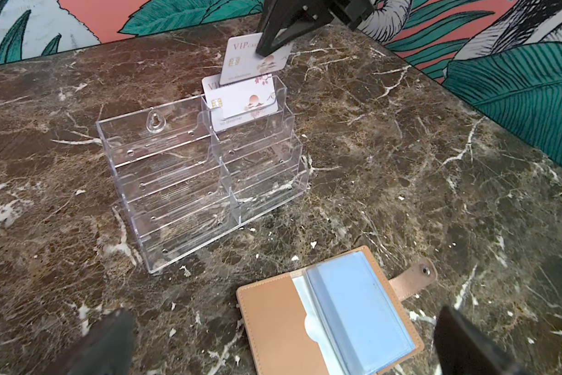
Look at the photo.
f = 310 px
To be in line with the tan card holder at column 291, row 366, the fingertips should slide 1.1 cm to the right.
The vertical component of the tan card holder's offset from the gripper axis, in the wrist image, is 18.4 cm down.
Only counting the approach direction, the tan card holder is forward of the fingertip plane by 9.5 cm.
